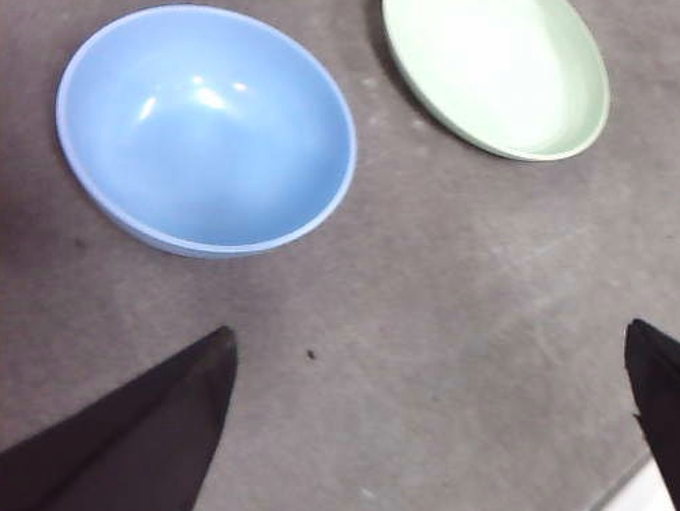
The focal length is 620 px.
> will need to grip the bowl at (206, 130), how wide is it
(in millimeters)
~136 millimeters
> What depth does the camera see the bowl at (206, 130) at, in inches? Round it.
~13 inches
